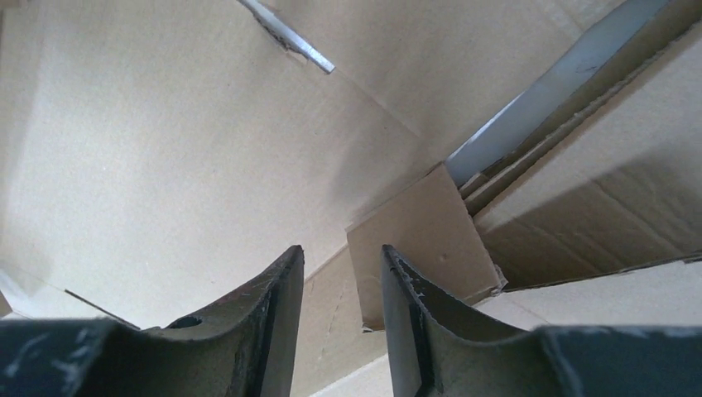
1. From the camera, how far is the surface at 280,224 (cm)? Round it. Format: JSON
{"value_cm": 19}
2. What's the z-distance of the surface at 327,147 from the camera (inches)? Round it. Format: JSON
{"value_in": 6}
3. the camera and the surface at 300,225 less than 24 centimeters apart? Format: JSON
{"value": true}
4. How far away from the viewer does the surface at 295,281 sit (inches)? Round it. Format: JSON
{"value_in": 5}
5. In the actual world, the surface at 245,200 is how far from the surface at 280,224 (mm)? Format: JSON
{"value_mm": 22}
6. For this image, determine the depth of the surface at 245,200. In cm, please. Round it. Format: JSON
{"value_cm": 18}
